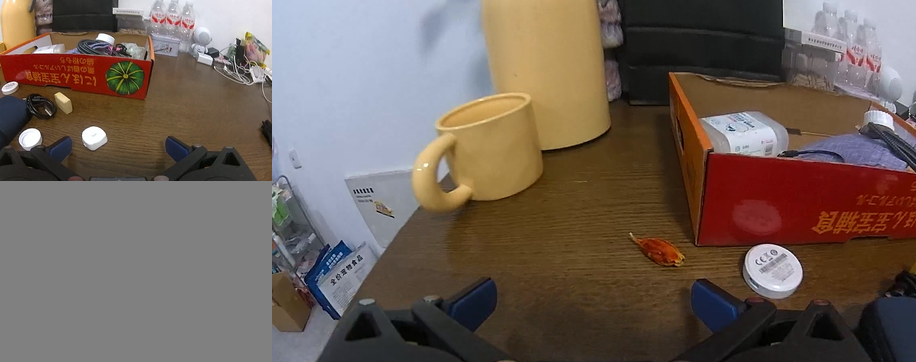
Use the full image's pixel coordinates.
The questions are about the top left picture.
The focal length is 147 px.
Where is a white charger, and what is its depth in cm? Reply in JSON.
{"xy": [94, 138], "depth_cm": 15.6}
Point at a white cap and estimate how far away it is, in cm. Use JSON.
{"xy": [30, 139], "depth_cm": 14.7}
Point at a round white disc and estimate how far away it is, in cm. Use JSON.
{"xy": [10, 87], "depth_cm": 23.7}
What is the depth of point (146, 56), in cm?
30.9
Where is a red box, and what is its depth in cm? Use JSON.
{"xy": [80, 74], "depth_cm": 22.8}
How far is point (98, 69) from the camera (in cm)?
21.8
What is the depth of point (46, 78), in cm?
24.4
